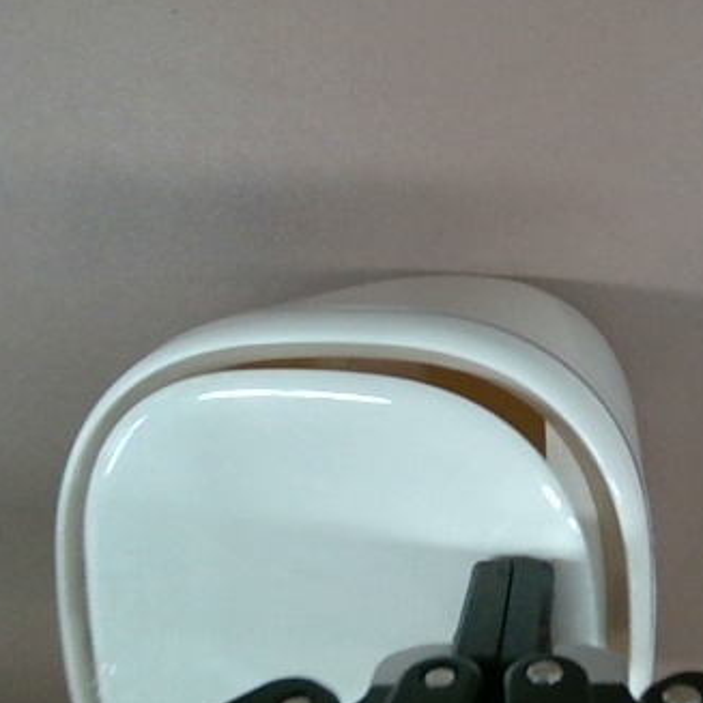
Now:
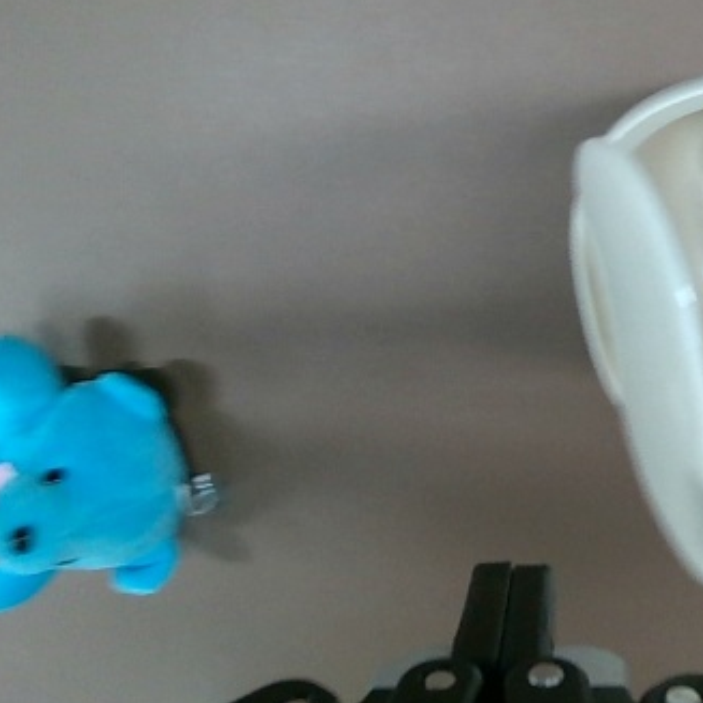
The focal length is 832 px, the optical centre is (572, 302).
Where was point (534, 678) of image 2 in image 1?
on the gripper
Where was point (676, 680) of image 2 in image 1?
on the gripper
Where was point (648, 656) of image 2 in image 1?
out of view
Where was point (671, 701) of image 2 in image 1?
on the gripper
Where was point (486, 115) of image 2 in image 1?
[84, 266]
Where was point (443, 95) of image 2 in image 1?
[30, 231]
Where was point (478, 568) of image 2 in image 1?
on the gripper
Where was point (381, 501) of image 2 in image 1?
out of view
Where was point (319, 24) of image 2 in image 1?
out of view
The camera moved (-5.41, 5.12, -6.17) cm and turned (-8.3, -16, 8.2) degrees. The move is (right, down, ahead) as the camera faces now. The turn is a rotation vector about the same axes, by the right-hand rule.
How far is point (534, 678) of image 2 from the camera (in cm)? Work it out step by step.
Match in image 1: it moves with the camera, so can't triangulate
Depth ≈ 10.8 cm
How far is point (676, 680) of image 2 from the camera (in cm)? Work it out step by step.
Match in image 1: it moves with the camera, so can't triangulate
Depth ≈ 10.6 cm
